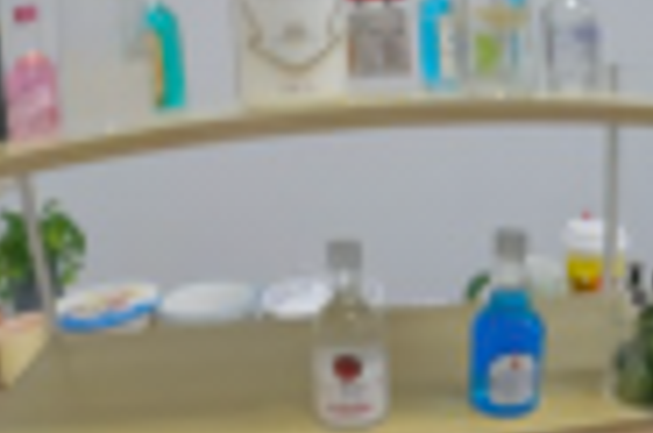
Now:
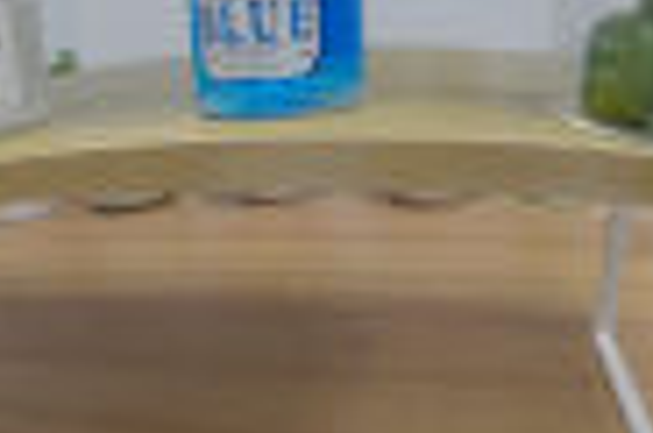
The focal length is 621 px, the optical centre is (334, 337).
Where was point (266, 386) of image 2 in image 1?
out of view
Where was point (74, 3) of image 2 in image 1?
hidden
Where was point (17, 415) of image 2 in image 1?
out of view
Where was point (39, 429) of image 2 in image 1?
out of view
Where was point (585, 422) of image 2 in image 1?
out of view
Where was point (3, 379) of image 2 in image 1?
out of view
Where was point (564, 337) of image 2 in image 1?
out of view
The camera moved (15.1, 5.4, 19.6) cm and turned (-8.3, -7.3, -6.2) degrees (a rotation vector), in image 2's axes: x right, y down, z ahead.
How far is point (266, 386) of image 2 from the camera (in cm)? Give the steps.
Match in image 1: out of view, so can't triangulate
Depth by eye ≈ 31.6 cm
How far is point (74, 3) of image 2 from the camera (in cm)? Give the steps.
Match in image 1: hidden, so can't triangulate
Depth by eye ≈ 172.3 cm
